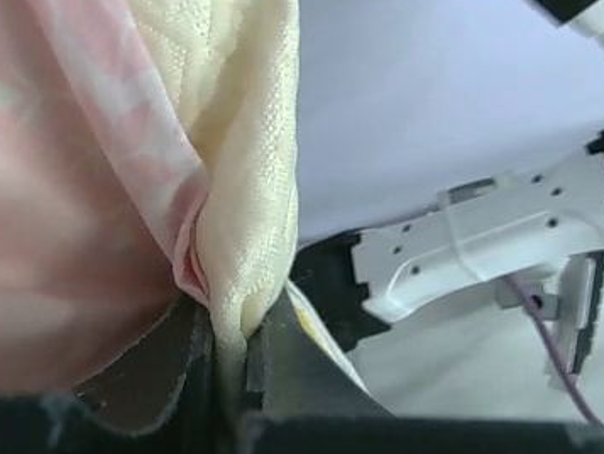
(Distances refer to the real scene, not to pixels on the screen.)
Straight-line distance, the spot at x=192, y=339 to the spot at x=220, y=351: 0.6 centimeters.
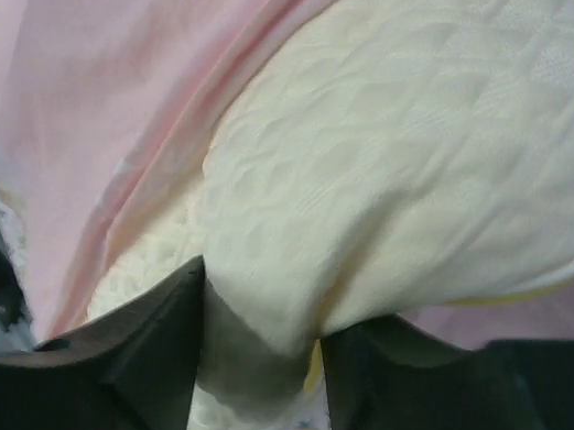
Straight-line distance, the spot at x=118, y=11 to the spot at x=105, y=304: 13.2 centimeters.
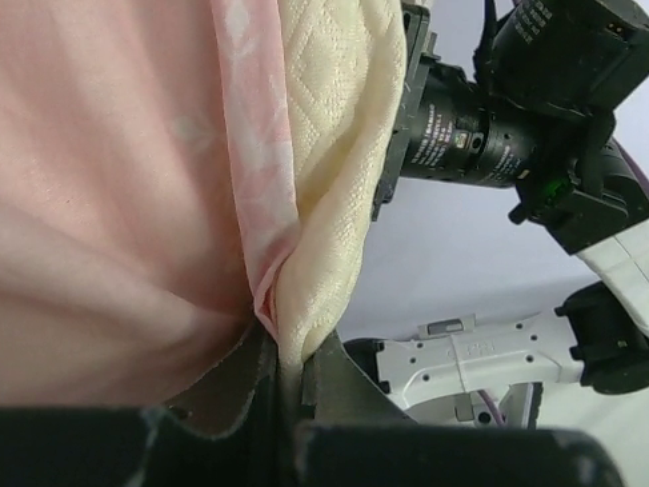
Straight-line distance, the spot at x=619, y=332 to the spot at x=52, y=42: 50.1 centimeters.
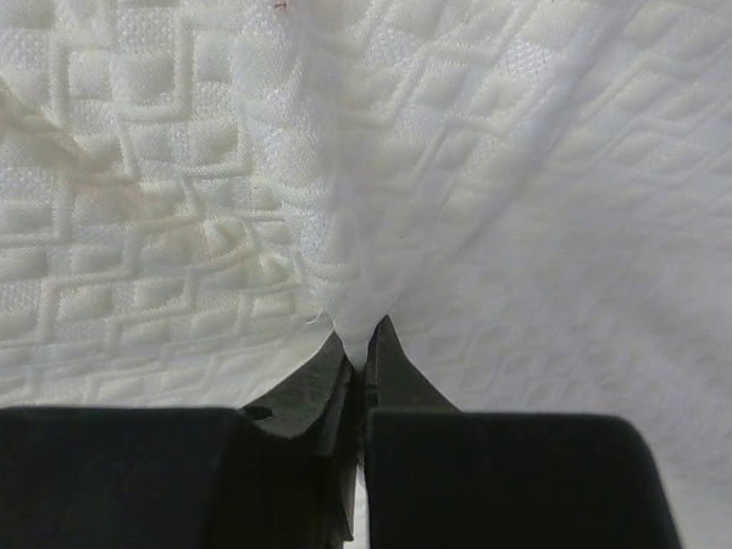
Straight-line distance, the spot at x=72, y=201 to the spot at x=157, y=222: 2.1 centimeters.
